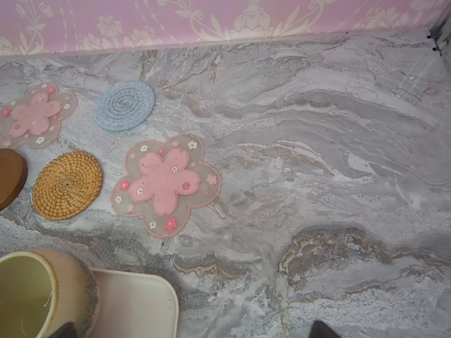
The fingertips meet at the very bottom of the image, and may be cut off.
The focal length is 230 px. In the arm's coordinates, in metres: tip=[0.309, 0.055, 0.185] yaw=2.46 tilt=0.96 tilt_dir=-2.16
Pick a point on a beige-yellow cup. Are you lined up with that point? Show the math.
Beige-yellow cup: pixel (11, 304)
Going straight down, the gripper lands at: (211, 333)
Offset right in the image: about -0.193 m
Offset up in the image: about 0.025 m
Image right, in the arm's axes = (cos(yaw), sin(yaw)) = (cos(2.46), sin(2.46)) = (-0.777, 0.630)
Image up, in the arm's axes = (-sin(yaw), cos(yaw)) = (-0.630, -0.777)
Move = offset right * image right + offset up * image up = -0.193 * (-0.777, 0.630) + 0.025 * (-0.630, -0.777) = (0.134, -0.141) m
New position = tip + move = (0.309, 0.055) + (0.134, -0.141) = (0.443, -0.086) m
Length of the move = sqrt(0.134^2 + (-0.141)^2) = 0.195 m
Lined up (within 0.02 m)? 0.195 >= 0.02, so no
